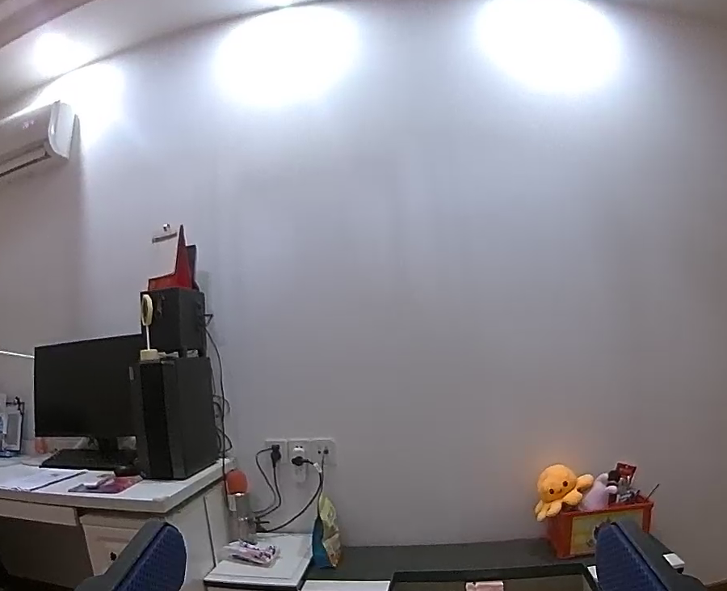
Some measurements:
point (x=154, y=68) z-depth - 190.5 cm
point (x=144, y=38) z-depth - 191.2 cm
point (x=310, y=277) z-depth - 167.9 cm
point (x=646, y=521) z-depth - 124.3 cm
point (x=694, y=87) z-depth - 164.7 cm
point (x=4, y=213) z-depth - 192.1 cm
